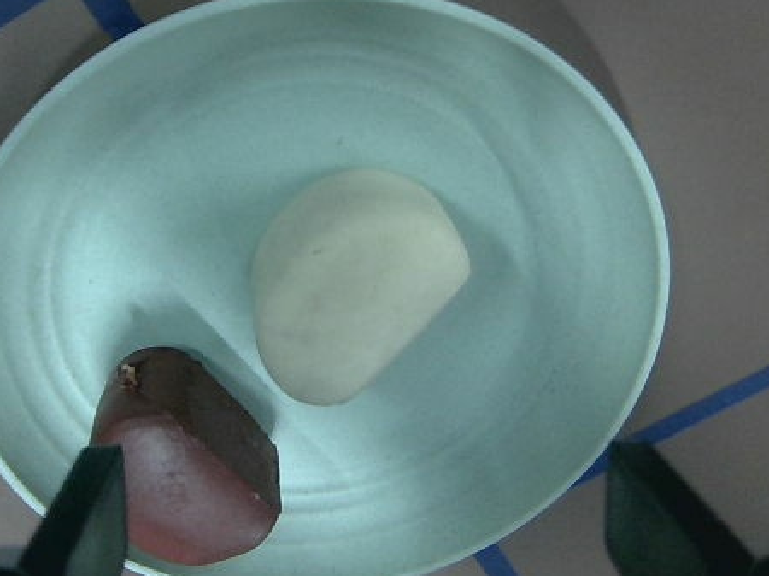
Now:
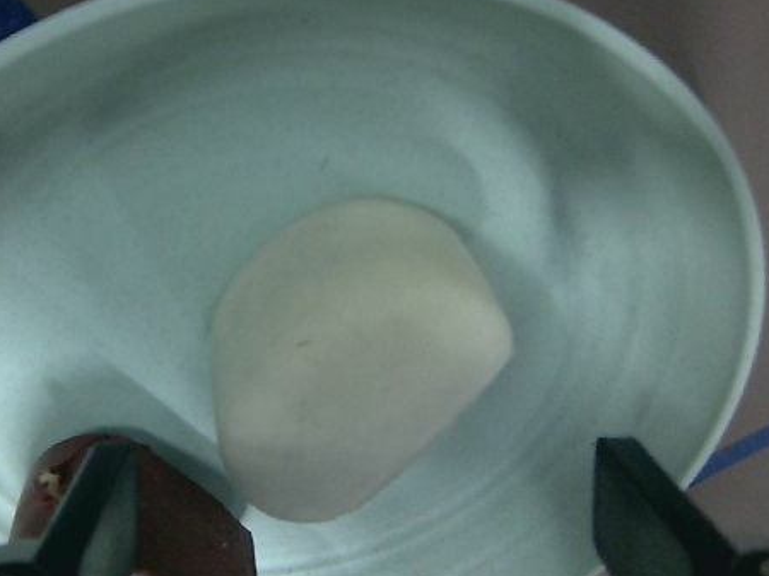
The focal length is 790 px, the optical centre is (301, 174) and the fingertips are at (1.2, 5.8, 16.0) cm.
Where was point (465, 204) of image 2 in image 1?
[444, 179]
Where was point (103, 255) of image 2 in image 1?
[178, 203]
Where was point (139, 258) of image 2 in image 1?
[203, 207]
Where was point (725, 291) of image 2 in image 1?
[640, 249]
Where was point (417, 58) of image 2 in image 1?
[406, 65]
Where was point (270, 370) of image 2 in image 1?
[293, 271]
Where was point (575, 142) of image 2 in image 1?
[522, 132]
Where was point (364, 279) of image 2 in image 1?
[363, 211]
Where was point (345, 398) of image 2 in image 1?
[347, 295]
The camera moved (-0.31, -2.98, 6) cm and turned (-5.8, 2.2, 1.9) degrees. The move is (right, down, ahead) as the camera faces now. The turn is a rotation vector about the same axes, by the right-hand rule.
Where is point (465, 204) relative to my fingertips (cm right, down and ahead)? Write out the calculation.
Same point in image 1: (444, 179)
Lens distortion: small
Corrected for the turn = (444, 179) rotated by (5.8, -2.2, -1.9) degrees = (412, 95)
Disparity in y = 95 − 204 = -109 px
Pixels from centre = 95 − 174 = -79 px
Depth = (focal length × move down − pixels from centre × move ahead) ÷ disparity = (790 × (-2.98) − (-79) × 6) ÷ (-109) = (-2354.2 − (-474)) ÷ (-109) = -1880.2 ÷ (-109) = 17.2 cm
Right of the camera = (x − centre x) × depth ÷ focal length = (465 − 301) × 17.2 ÷ 790 = 3.6 cm
Down from the camera = (y − centre y) × depth ÷ focal length = (204 − 174) × 17.2 ÷ 790 = 0.7 cm
From the fingertips = (right, down, depth) − fingertips = (3.6, 0.7, 17.2) − (1.2, 5.8, 16.0) = (2.4, -5.1, 1.2) cm
If I closed now, would that point be between the fingertips? no
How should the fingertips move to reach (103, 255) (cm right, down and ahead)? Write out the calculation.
Same point in image 1: (178, 203)
Lens distortion: small
Corrected for the turn = (178, 203) rotated by (5.8, -2.2, -1.9) degrees = (146, 127)
Disparity in y = 127 − 255 = -128 px
Pixels from centre = 127 − 174 = -47 px
Depth = (focal length × move down − pixels from centre × move ahead) ÷ disparity = (790 × (-2.98) − (-47) × 6) ÷ (-128) = (-2354.2 − (-282)) ÷ (-128) = -2072.2 ÷ (-128) = 16.2 cm
Right of the camera = (x − centre x) × depth ÷ focal length = (103 − 301) × 16.2 ÷ 790 = -4.1 cm
Down from the camera = (y − centre y) × depth ÷ focal length = (255 − 174) × 16.2 ÷ 790 = 1.7 cm
From the fingertips = (right, down, depth) − fingertips = (-4.1, 1.7, 16.2) − (1.2, 5.8, 16.0) = (-5.3, -4.1, 0.2) cm
If I closed now, would that point be between the fingertips? no
